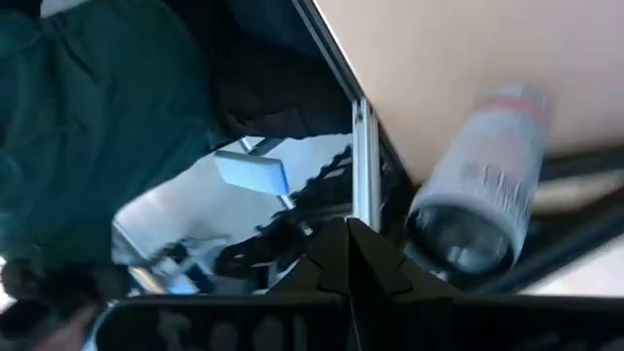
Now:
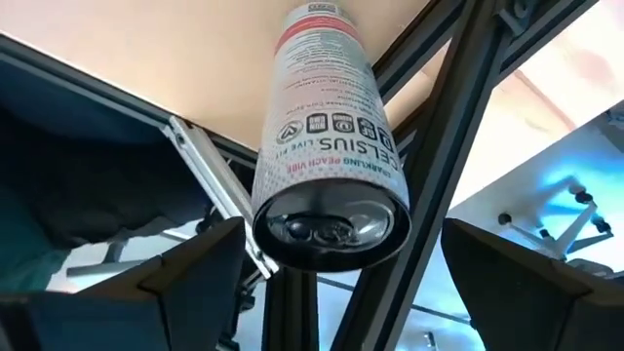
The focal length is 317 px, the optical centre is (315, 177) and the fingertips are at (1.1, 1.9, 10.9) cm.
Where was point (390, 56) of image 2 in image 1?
[563, 159]
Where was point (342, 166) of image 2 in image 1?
[493, 213]
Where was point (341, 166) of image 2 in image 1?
[492, 212]
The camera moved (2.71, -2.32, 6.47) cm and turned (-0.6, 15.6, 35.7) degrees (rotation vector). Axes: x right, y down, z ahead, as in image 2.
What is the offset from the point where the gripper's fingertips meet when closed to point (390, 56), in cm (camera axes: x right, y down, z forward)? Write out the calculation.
Same point in image 1: (563, 159)
Lens distortion: small, but the shift is too small to rely on once the turn is undone
Depth by eye ~ 21.5 cm
Right of the camera = (x - centre x) * depth / focal length = (390 - 315) * 21.5 / 317 = 5.1 cm
Down from the camera = (y - centre y) * depth / focal length = (56 - 177) * 21.5 / 317 = -8.2 cm
Offset = (right, down, depth) - fingertips = (5.1, -8.2, 21.5) - (1.1, 1.9, 10.9) = (4.0, -10.1, 10.6) cm
Is that point where the fingertips would close? no
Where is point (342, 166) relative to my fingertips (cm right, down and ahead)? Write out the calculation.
Same point in image 1: (493, 213)
Lens distortion: small
With the camera's turn undone = (493, 213) rotated by (0.6, -15.6, -35.7) degrees = (385, 131)
Shift in x = 385 - 342 = 43 px
Pixels from centre = 385 - 315 = 70 px
Depth = (focal length * move right - pixels from centre * move ahead) / shift = (317 * 2.71 - 70 * 6.47) / 43 = (859.07 - 452.9) / 43 = 406.17 / 43 = 9.4 cm
Right of the camera = (x - centre x) * depth / focal length = (342 - 315) * 9.4 / 317 = 0.8 cm
Down from the camera = (y - centre y) * depth / focal length = (166 - 177) * 9.4 / 317 = -0.3 cm
Offset = (right, down, depth) - fingertips = (0.8, -0.3, 9.4) - (1.1, 1.9, 10.9) = (-0.3, -2.2, -1.5) cm
Is that point where the fingertips would close? no
